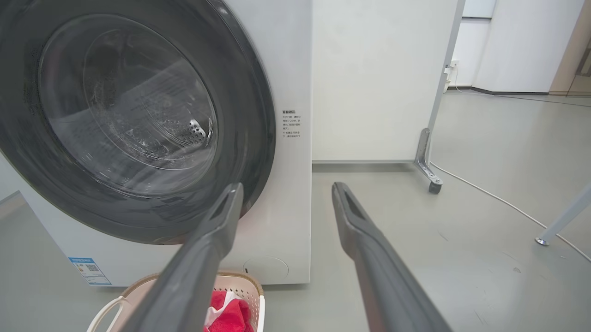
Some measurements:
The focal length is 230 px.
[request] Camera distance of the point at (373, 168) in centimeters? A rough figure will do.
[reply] 128
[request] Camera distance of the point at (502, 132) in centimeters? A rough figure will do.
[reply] 168
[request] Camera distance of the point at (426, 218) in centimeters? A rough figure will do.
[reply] 87
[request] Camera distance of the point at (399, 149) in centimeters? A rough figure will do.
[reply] 112
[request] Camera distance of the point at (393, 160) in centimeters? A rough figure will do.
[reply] 116
